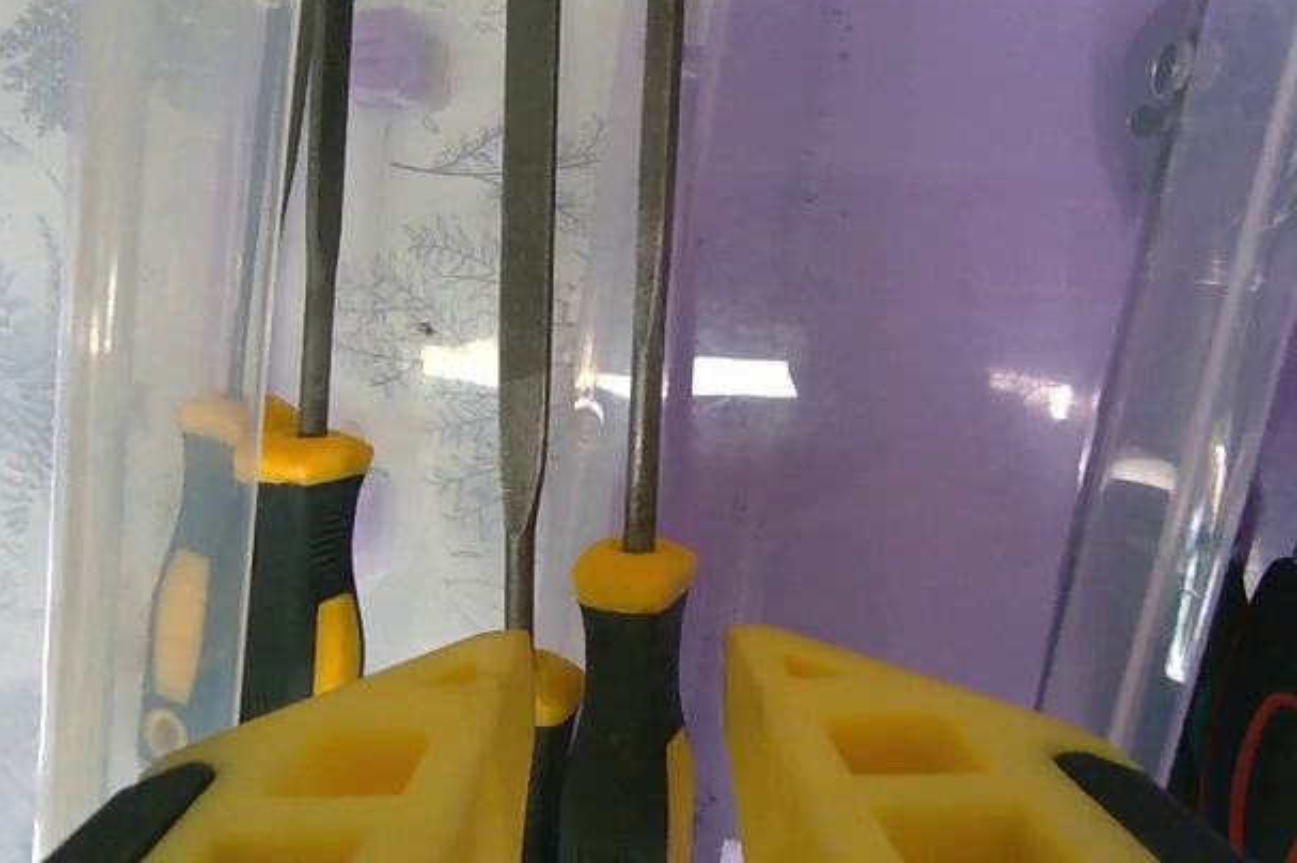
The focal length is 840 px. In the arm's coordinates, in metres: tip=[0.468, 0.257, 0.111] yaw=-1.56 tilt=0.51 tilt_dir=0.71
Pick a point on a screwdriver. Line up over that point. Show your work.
Screwdriver: at (629, 772)
Spot straight below the gripper: (644, 648)
Offset right in the image ≈ -0.001 m
Offset up in the image ≈ -0.015 m
Image right, in the arm's axes = (cos(yaw), sin(yaw)) = (cos(-1.56), sin(-1.56)) = (0.011, -1.000)
Image up, in the arm's axes = (-sin(yaw), cos(yaw)) = (1.000, 0.011)
Move = offset right × image right + offset up × image up = -0.001 × (0.011, -1.000) + (-0.015) × (1.000, 0.011) = (-0.015, 0.001) m
Goal = tip + move = (0.468, 0.257) + (-0.015, 0.001) = (0.453, 0.258) m
Length of the move = √((-0.015)² + 0.001²) = 0.015 m
Already lined up (within 0.02 m)? 0.015 < 0.02, so yes
